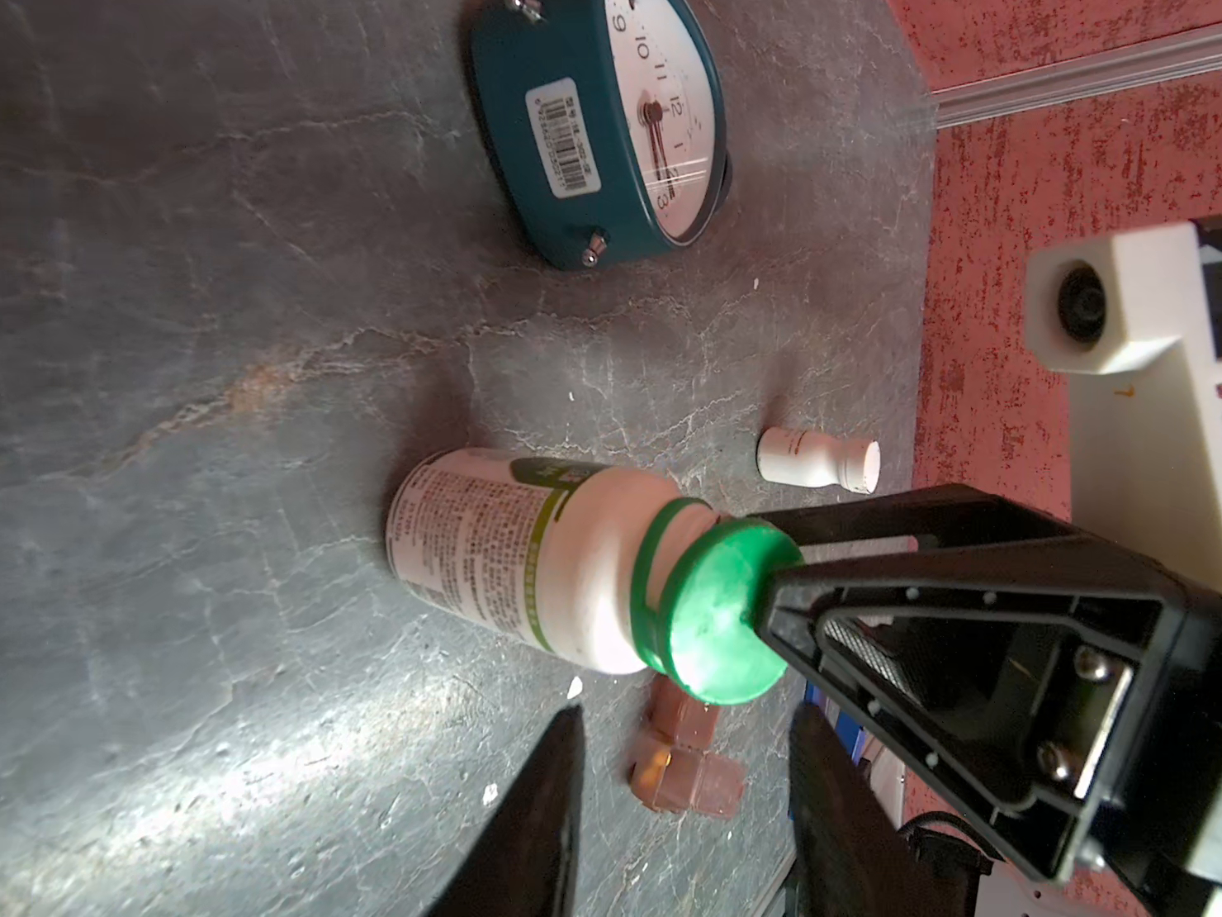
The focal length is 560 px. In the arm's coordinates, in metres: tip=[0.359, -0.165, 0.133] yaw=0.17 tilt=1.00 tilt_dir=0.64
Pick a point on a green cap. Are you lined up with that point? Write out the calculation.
Green cap: pixel (696, 639)
Where the gripper would land if it went straight down: (340, 582)
Error right in the picture ≈ 0.027 m
Error up in the picture ≈ 0.002 m
Picture right, in the arm's axes = (cos(yaw), sin(yaw)) = (cos(0.17), sin(0.17)) = (0.986, 0.169)
Picture up, in the arm's axes = (-sin(yaw), cos(yaw)) = (-0.169, 0.986)
Move = error right * picture right + error up * picture up = 0.027 * (0.986, 0.169) + 0.002 * (-0.169, 0.986) = (0.026, 0.007) m
Goal = tip + move = (0.359, -0.165) + (0.026, 0.007) = (0.385, -0.158) m
Length of the move = sqrt(0.026^2 + 0.007^2) = 0.027 m
Lined up (within 0.02 m)? 0.027 >= 0.02, so no
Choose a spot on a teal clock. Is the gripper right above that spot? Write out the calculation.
Teal clock: pixel (597, 85)
Where the gripper would land if it went straight down: (340, 582)
Error right in the picture ≈ 0.050 m
Error up in the picture ≈ 0.136 m
Picture right, in the arm's axes = (cos(yaw), sin(yaw)) = (cos(0.17), sin(0.17)) = (0.986, 0.169)
Picture up, in the arm's axes = (-sin(yaw), cos(yaw)) = (-0.169, 0.986)
Move = error right * picture right + error up * picture up = 0.050 * (0.986, 0.169) + 0.136 * (-0.169, 0.986) = (0.026, 0.143) m
Goal = tip + move = (0.359, -0.165) + (0.026, 0.143) = (0.385, -0.022) m
Length of the move = sqrt(0.026^2 + 0.143^2) = 0.145 m
Lined up (within 0.02 m)? 0.145 >= 0.02, so no
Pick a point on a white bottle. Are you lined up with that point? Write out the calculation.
White bottle: pixel (570, 553)
Where the gripper would land if it went straight down: (340, 582)
Error right in the picture ≈ 0.016 m
Error up in the picture ≈ 0.018 m
Picture right, in the arm's axes = (cos(yaw), sin(yaw)) = (cos(0.17), sin(0.17)) = (0.986, 0.169)
Picture up, in the arm's axes = (-sin(yaw), cos(yaw)) = (-0.169, 0.986)
Move = error right * picture right + error up * picture up = 0.016 * (0.986, 0.169) + 0.018 * (-0.169, 0.986) = (0.013, 0.020) m
Goal = tip + move = (0.359, -0.165) + (0.013, 0.020) = (0.372, -0.145) m
Length of the move = sqrt(0.013^2 + 0.020^2) = 0.024 m
Lined up (within 0.02 m)? 0.024 >= 0.02, so no
